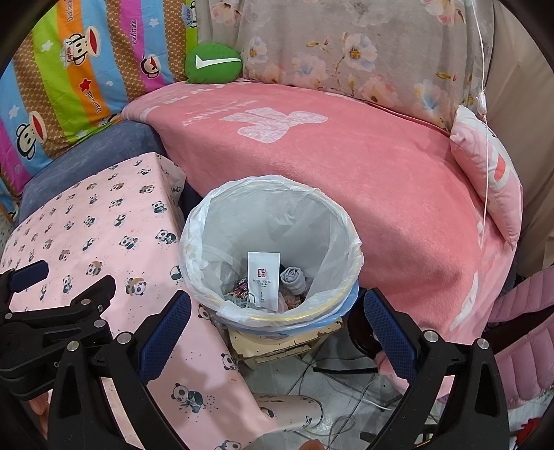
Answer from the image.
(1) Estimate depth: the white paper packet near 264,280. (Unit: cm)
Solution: Around 40.1cm
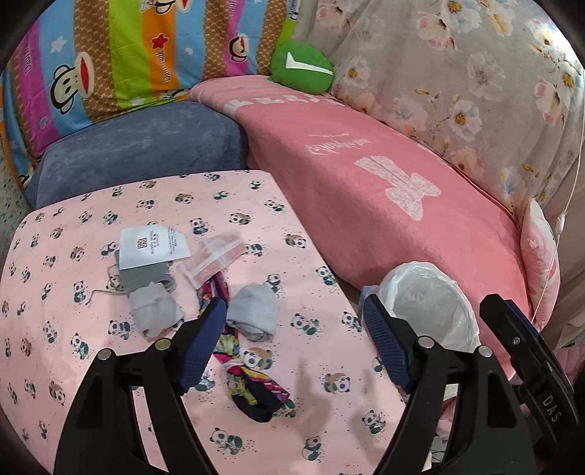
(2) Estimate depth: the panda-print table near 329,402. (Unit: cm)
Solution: Around 21.3cm
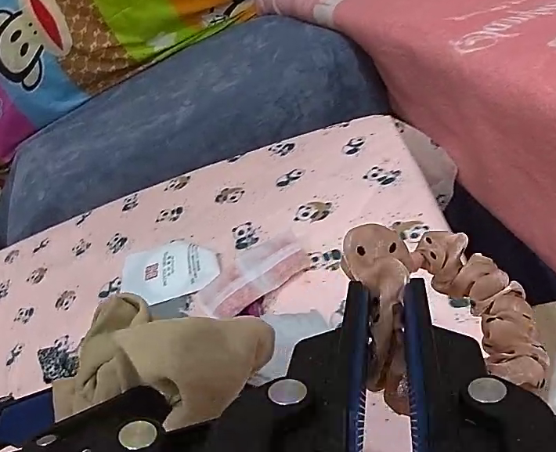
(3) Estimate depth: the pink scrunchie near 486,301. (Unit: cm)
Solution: Around 12.5cm
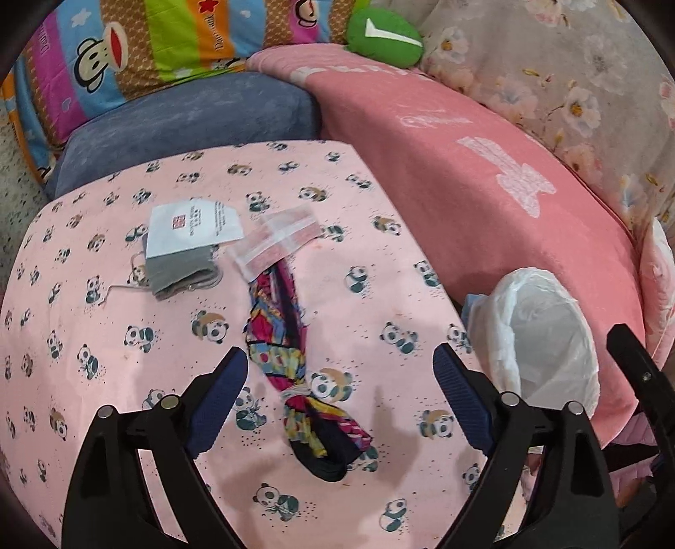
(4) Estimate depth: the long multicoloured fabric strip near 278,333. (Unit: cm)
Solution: Around 19.7cm
